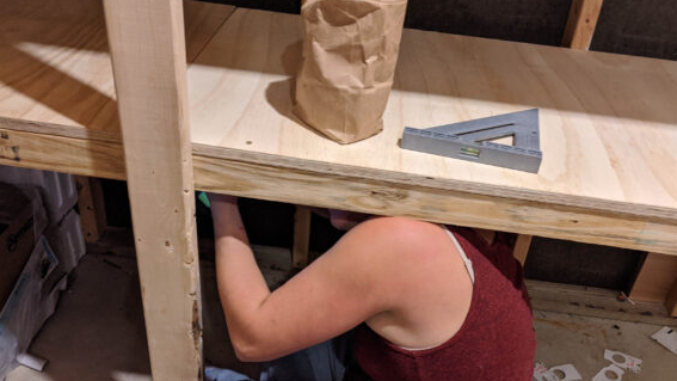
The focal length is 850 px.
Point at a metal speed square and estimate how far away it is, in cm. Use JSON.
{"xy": [484, 140], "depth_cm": 118.1}
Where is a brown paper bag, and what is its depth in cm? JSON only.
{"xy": [349, 50], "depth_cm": 107.7}
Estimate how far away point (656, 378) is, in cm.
185.5
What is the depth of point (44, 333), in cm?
179.6
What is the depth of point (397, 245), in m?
1.144
